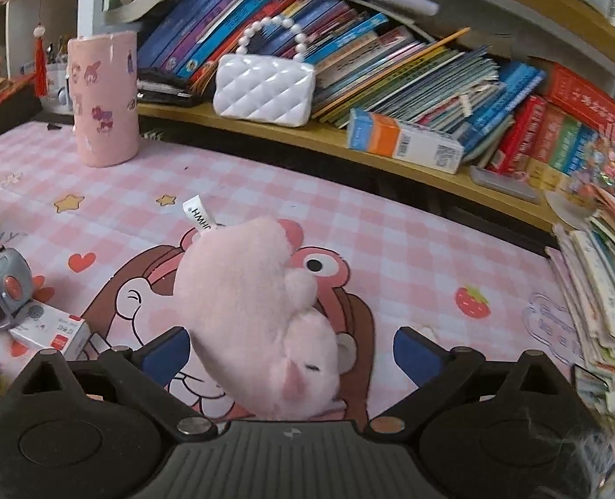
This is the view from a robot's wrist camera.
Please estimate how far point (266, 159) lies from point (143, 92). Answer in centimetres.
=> 23.3
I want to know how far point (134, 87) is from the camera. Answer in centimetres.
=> 32.1
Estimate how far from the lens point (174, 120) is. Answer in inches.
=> 16.4
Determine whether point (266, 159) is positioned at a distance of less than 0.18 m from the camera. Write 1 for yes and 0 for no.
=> 0
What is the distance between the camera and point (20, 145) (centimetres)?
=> 36.7
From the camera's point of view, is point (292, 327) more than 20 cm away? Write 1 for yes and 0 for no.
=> 0
